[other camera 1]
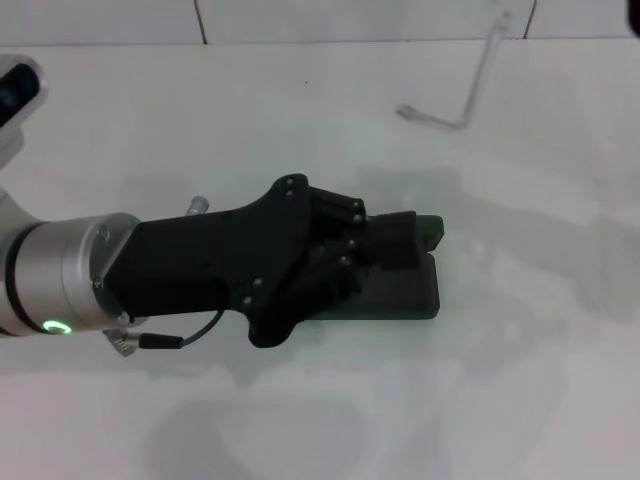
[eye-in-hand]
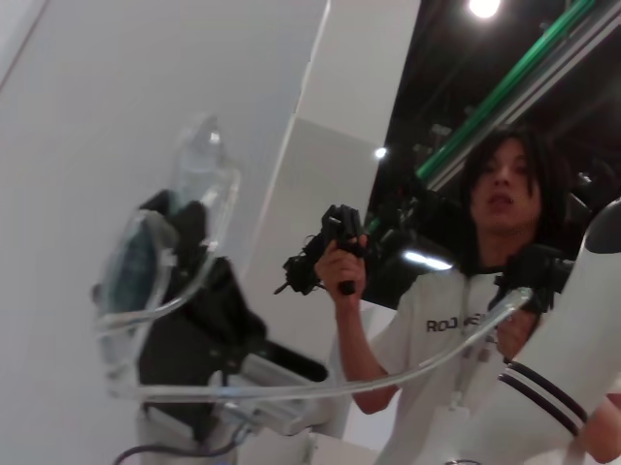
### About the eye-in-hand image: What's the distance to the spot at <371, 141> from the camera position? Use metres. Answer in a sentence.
That's 2.07 m.

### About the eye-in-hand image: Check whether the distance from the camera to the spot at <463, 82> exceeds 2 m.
Yes

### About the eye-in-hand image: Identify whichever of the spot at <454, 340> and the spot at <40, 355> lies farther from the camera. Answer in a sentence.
I'd go with the spot at <454, 340>.

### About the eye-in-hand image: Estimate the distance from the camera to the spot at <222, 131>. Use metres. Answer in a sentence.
It's 0.83 m away.

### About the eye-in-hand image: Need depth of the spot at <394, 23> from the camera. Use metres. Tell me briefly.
2.21 m from the camera.

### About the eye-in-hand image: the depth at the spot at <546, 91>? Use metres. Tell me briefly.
About 3.82 m from the camera.

